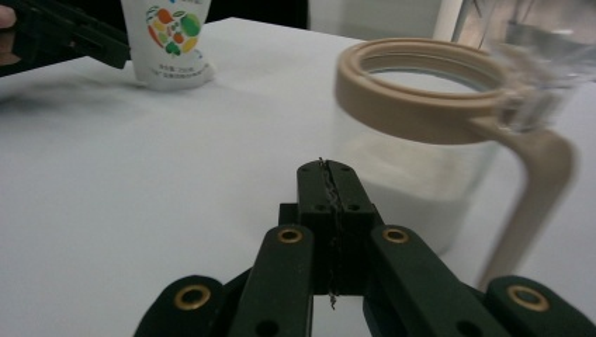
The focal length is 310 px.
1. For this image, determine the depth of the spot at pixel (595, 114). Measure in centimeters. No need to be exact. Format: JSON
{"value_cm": 29}
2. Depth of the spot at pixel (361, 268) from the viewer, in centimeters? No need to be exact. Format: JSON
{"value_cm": 8}
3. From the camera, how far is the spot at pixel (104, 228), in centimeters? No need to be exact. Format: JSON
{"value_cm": 18}
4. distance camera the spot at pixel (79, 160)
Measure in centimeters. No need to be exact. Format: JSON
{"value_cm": 23}
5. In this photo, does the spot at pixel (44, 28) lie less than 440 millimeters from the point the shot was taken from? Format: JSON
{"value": true}
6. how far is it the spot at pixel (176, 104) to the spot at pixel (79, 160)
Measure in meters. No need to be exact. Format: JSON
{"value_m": 0.10}
